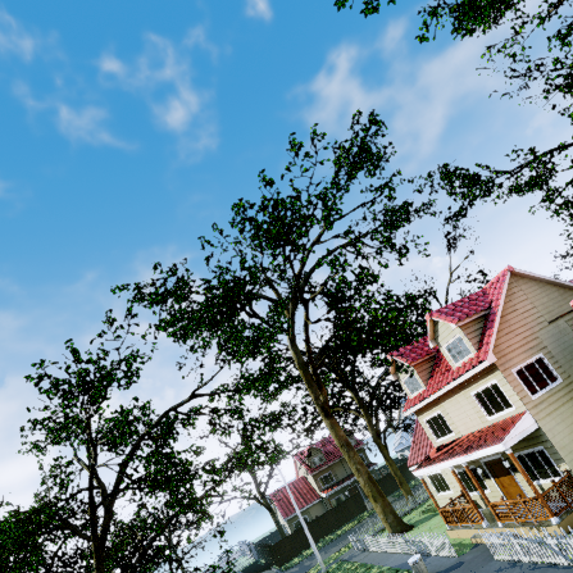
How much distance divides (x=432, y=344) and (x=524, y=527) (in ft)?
26.7

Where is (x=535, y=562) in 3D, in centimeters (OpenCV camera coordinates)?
(841, 930, 1313)

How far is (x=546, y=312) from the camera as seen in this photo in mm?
18619

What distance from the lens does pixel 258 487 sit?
4867 cm

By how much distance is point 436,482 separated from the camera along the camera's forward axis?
995 inches

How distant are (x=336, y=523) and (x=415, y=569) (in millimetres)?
31826

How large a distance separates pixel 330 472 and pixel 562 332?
137 ft

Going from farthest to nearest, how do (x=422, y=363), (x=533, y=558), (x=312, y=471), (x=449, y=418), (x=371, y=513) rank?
1. (x=312, y=471)
2. (x=371, y=513)
3. (x=422, y=363)
4. (x=449, y=418)
5. (x=533, y=558)

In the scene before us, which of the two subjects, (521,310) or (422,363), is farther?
(422,363)

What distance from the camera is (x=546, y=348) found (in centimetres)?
1753

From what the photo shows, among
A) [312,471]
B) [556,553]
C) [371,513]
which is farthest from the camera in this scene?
[312,471]

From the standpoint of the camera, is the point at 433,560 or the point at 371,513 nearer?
the point at 433,560

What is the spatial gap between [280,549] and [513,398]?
37048mm

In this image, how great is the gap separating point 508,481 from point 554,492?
2.49m

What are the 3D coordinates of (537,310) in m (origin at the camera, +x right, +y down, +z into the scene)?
(11.87, 1.18, 18.53)

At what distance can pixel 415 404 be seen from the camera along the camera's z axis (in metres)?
22.9

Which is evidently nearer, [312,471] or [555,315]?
[555,315]

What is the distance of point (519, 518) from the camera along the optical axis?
1551cm

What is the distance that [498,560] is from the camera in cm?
1490

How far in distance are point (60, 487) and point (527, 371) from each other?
815 inches

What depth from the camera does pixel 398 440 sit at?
6748 centimetres

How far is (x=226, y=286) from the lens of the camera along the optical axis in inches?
1322

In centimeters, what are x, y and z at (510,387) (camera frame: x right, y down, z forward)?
(929, 420, 1625)
